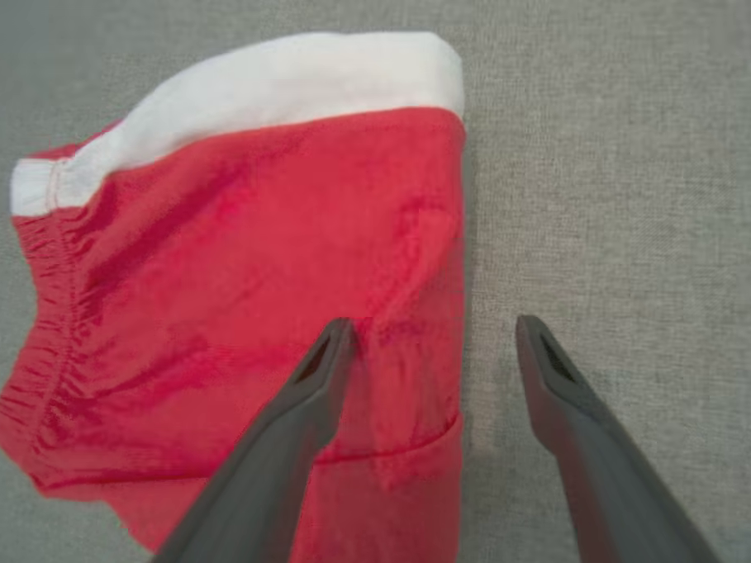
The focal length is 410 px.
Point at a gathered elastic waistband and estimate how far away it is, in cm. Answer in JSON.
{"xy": [43, 329], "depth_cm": 13.3}
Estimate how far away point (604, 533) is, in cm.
6.1
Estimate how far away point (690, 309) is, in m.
0.133
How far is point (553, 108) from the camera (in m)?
0.157
